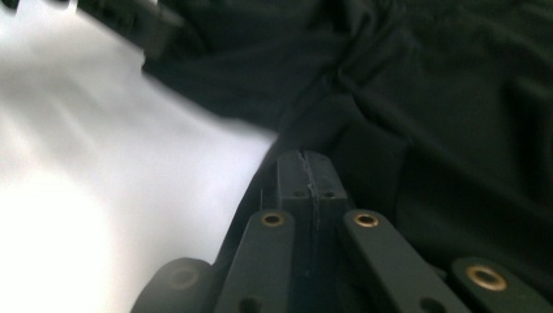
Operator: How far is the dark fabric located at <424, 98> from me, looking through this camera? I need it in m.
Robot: 0.18 metres
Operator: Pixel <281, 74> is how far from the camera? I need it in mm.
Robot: 172 millimetres
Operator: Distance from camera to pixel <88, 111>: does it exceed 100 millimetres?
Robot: yes
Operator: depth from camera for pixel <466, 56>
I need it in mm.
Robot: 192 millimetres
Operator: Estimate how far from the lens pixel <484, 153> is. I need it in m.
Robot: 0.15 metres
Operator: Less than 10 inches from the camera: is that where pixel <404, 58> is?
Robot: yes
